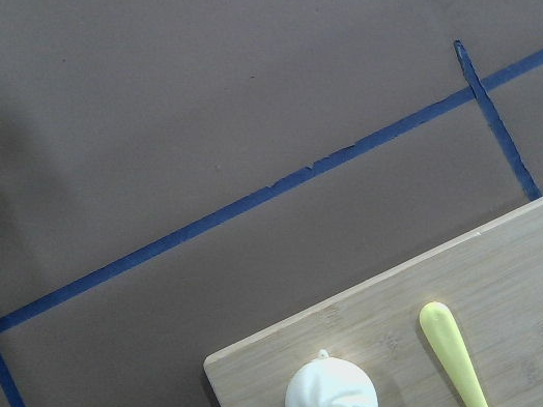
the point at (x=317, y=348) camera range (mm) = 334
the point at (x=54, y=128) depth (mm) = 360
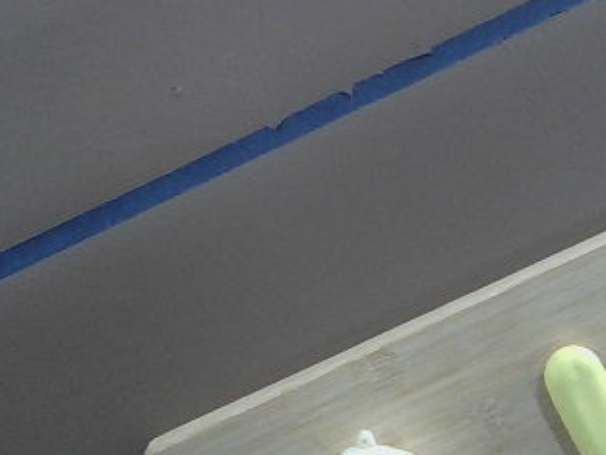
the point at (x=39, y=0) camera range (mm) = 354
the point at (x=407, y=212) depth (mm) = 358
